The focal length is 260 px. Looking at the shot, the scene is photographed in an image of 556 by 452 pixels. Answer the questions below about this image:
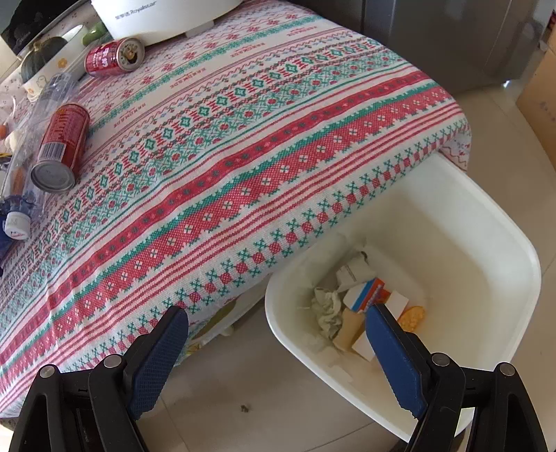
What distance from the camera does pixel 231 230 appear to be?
0.516ft

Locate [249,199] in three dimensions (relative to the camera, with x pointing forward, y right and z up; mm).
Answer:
(161, -18, 22)

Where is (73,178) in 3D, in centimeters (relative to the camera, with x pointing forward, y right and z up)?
(18.7, -19.7, 5.3)

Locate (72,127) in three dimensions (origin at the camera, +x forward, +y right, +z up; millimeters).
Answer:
(178, -203, 105)

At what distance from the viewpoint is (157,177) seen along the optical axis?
178mm

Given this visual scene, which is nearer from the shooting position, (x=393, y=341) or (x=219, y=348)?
(x=393, y=341)

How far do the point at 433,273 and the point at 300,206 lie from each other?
0.312 metres

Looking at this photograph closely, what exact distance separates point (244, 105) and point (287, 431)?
49.9 cm

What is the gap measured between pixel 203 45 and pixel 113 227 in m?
0.241

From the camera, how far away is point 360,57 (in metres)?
0.205

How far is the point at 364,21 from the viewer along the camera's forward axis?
31.9 cm

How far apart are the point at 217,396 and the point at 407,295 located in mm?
393

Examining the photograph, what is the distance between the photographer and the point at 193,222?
162mm

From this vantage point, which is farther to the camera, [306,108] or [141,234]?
[306,108]

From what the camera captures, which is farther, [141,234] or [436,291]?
[436,291]

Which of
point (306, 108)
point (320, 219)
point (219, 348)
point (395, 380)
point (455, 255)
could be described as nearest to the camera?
point (395, 380)

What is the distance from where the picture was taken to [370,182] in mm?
159

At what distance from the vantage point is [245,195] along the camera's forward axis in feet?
0.533

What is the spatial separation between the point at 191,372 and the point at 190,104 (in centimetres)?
44.4

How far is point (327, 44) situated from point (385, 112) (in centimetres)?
11.7

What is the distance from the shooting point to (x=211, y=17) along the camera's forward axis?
0.810 feet

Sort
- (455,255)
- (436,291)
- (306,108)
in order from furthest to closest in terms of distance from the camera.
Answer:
(436,291) → (455,255) → (306,108)

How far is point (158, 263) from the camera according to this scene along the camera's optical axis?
0.155 meters
